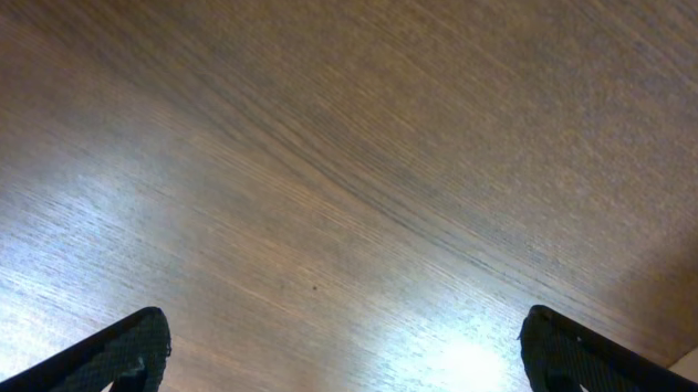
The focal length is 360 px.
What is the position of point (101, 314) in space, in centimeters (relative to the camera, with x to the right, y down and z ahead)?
(-19.6, 9.4, 28.2)

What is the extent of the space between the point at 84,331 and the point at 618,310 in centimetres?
42.3

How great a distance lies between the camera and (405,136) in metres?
0.230

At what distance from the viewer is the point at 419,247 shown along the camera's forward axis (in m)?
0.257

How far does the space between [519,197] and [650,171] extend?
3.40 inches

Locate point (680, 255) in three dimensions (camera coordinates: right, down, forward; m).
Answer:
(0.239, 0.043, 0.255)

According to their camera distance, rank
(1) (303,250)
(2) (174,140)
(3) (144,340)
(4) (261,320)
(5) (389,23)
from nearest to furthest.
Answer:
(3) (144,340)
(5) (389,23)
(2) (174,140)
(1) (303,250)
(4) (261,320)

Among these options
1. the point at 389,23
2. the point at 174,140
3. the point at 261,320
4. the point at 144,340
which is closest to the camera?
the point at 144,340

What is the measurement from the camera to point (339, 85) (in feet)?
0.720

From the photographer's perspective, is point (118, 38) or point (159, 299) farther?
point (159, 299)

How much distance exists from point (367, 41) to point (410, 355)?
237 mm

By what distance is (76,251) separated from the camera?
0.861 feet

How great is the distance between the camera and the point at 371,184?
24.1cm

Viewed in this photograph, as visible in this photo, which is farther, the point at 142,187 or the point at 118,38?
the point at 142,187

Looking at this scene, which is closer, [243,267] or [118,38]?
[118,38]

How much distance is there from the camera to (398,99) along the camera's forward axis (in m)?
0.222

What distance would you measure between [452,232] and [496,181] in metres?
0.045

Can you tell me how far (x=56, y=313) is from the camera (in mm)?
282

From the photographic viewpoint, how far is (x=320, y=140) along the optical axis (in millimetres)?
231

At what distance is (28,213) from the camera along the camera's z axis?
252mm

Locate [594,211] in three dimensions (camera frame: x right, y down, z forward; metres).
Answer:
(0.169, 0.011, 0.245)

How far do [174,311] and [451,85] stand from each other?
262 millimetres

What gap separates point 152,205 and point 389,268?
6.85 inches
